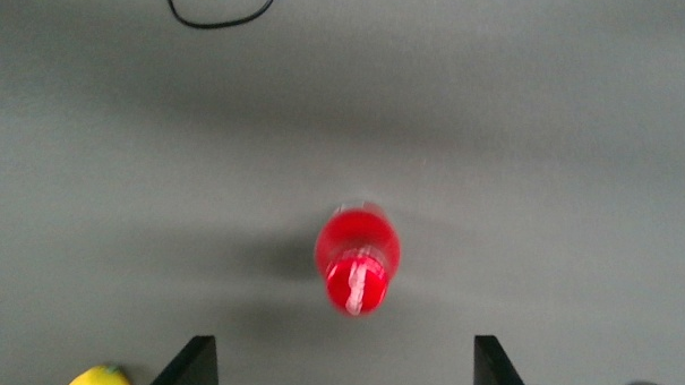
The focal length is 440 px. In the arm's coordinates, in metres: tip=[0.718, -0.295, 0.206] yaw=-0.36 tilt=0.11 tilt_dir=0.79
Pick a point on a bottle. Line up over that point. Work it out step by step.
Bottle: at (364, 273)
Spot straight below the gripper: (342, 300)
Offset right in the picture ≈ 0.011 m
Offset up in the picture ≈ 0.014 m
Picture right, in the arm's axes = (cos(yaw), sin(yaw)) = (cos(-0.36), sin(-0.36)) = (0.936, -0.352)
Picture up, in the arm's axes = (-sin(yaw), cos(yaw)) = (0.352, 0.936)
Move = offset right × picture right + offset up × picture up = 0.011 × (0.936, -0.352) + 0.014 × (0.352, 0.936) = (0.015, 0.009) m
Goal = tip + move = (0.718, -0.295) + (0.015, 0.009) = (0.733, -0.286) m
Distance to move = √(0.015² + 0.009²) = 0.017 m
Lined up before the move (within 0.02 m)? 0.017 < 0.02, so yes
